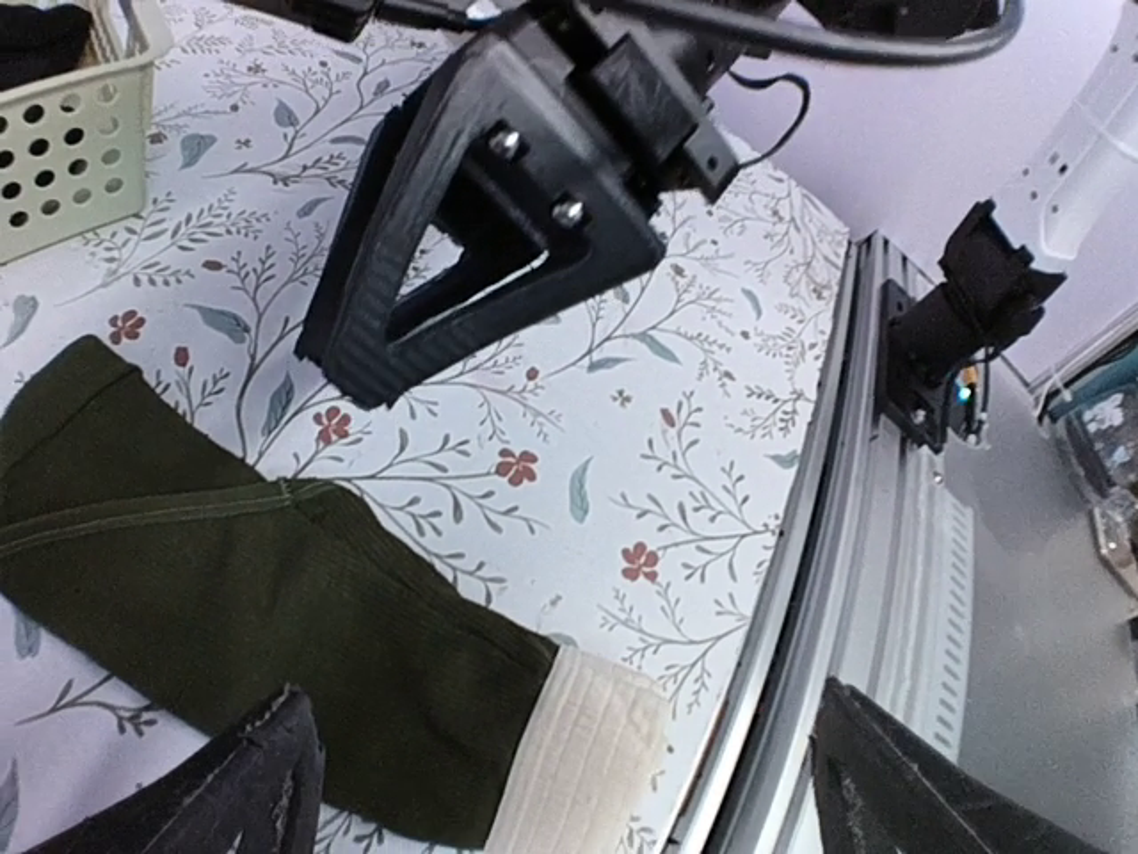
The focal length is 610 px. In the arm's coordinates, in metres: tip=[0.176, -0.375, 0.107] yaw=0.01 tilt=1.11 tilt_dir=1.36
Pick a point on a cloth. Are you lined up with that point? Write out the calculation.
Cloth: at (219, 586)
Where the gripper would land, going straight down: (447, 751)
Gap right in the picture ≈ -0.074 m
Gap up in the picture ≈ 0.037 m
Picture right, in the arm's axes = (cos(yaw), sin(yaw)) = (cos(0.01), sin(0.01)) = (1.000, 0.010)
Picture up, in the arm's axes = (-sin(yaw), cos(yaw)) = (-0.010, 1.000)
Move = gap right × picture right + gap up × picture up = -0.074 × (1.000, 0.010) + 0.037 × (-0.010, 1.000) = (-0.074, 0.036) m
Target = tip + move = (0.176, -0.375) + (-0.074, 0.036) = (0.102, -0.339) m
Distance to move = √((-0.074)² + 0.036²) = 0.082 m
Lined up (within 0.02 m)? 0.082 ≥ 0.02, so no
